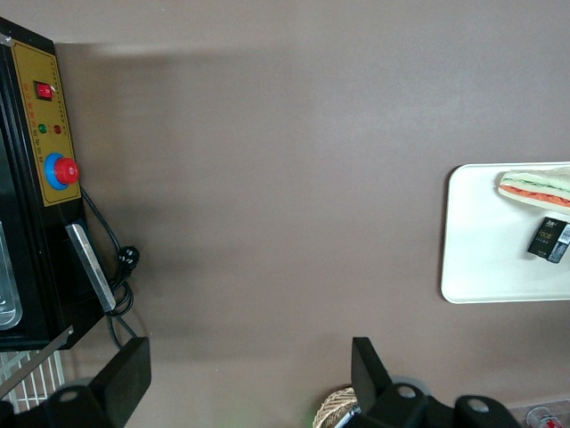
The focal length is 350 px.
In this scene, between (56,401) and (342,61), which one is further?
(342,61)

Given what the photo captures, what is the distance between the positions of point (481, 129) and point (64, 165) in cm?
66.5

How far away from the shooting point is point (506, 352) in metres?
0.67

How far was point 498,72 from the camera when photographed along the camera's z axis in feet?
1.84

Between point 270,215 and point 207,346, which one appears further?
point 207,346

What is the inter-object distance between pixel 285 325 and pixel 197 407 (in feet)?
0.82

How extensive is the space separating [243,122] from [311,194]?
6.57 inches

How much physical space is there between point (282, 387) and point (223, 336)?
6.26 inches

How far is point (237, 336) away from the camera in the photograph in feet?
2.15

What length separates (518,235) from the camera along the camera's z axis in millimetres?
619

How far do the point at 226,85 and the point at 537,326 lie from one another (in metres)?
0.72

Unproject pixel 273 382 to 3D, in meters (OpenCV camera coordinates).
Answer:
(-0.027, 0.323, 0.678)

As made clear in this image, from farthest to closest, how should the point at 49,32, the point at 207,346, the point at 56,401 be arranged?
1. the point at 207,346
2. the point at 49,32
3. the point at 56,401

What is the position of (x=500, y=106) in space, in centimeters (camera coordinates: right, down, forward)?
(35.5, -18.6, 57.1)

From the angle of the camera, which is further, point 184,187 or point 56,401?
point 184,187

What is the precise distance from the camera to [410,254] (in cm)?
62.7

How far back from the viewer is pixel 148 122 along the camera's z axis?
1.879ft

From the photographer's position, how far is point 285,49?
0.55 m

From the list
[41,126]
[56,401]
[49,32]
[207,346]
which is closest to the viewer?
[56,401]

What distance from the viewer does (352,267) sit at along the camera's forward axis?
63.0 centimetres

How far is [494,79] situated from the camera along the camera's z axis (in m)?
0.56

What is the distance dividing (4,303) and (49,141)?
0.23m

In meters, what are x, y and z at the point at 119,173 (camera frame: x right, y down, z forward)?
(-0.287, -0.077, 0.588)
